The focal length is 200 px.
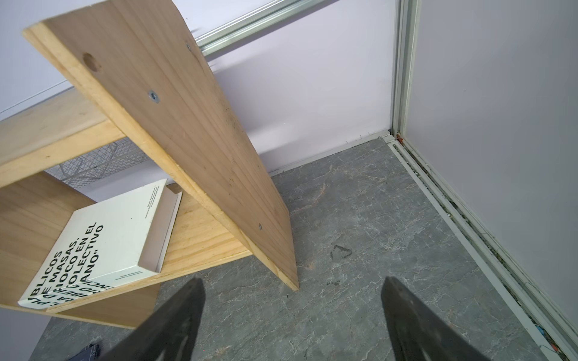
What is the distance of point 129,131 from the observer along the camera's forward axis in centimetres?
14.5

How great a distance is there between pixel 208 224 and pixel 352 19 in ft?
1.664

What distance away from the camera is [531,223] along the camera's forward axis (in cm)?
32.8

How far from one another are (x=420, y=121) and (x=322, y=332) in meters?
0.525

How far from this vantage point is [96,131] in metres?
0.144

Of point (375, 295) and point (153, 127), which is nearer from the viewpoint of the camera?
point (153, 127)

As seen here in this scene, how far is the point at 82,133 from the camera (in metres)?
0.144

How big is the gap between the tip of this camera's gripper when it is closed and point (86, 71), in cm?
16.1

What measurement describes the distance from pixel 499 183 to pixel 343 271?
1.062 ft

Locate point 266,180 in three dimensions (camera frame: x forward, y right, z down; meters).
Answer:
(0.440, -0.054, 0.014)

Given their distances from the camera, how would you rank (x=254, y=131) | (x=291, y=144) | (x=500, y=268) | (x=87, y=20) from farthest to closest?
1. (x=291, y=144)
2. (x=254, y=131)
3. (x=500, y=268)
4. (x=87, y=20)

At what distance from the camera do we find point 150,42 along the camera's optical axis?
7.12 inches

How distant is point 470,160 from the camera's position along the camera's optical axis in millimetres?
410

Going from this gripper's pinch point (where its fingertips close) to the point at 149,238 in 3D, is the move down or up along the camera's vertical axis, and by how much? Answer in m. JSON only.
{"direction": "down", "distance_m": 0.044}

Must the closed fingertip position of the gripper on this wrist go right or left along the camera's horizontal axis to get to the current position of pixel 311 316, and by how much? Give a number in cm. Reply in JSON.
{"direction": "right", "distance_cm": 4.0}

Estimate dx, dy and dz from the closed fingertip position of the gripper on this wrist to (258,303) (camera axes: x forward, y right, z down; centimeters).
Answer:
(35.4, -7.4, 21.7)

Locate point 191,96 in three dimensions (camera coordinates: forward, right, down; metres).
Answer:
(0.223, -0.110, -0.080)

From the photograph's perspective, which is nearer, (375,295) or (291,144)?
(375,295)

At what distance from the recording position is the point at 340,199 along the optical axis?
1.793 ft

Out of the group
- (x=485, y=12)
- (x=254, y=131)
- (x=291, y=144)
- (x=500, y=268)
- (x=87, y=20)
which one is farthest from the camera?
(x=291, y=144)

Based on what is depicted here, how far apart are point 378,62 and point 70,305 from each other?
0.791 m

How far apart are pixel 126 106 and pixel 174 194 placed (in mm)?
306

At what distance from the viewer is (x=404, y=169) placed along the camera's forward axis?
1.787ft

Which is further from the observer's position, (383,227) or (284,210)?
(284,210)

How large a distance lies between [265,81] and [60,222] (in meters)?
0.503

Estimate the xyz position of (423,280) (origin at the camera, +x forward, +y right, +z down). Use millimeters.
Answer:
(384, 249, 189)

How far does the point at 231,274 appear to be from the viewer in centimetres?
50.9
